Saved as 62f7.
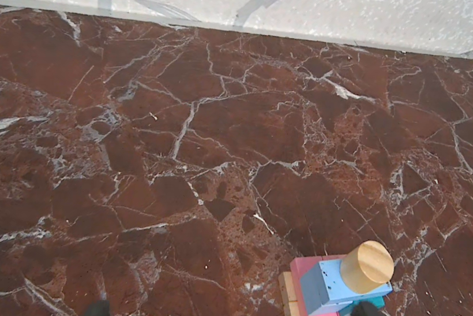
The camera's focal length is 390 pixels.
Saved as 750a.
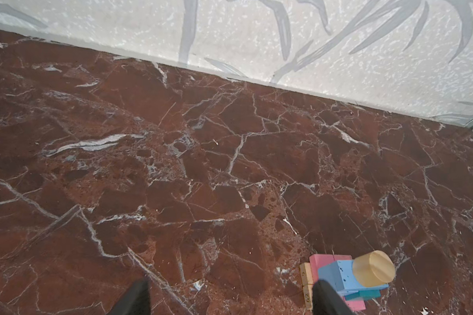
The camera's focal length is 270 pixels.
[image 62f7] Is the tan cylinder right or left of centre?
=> Right
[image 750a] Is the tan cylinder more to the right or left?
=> Right
